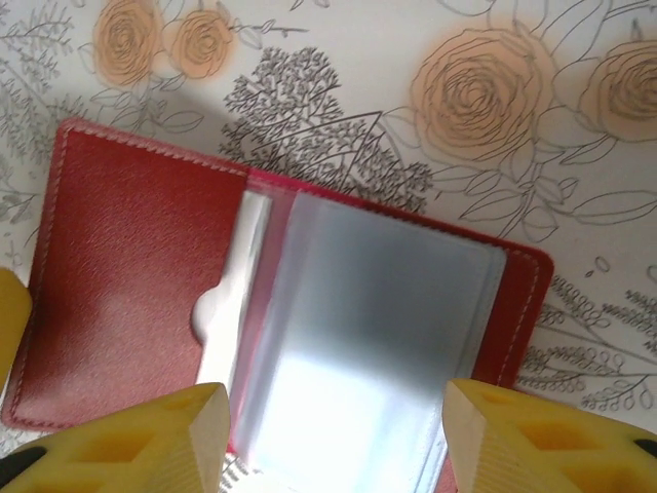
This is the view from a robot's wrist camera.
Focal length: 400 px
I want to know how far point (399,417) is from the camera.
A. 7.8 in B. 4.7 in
B. 4.7 in
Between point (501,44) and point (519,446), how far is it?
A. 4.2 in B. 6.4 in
A. 4.2 in
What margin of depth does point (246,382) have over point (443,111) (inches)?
0.8 in
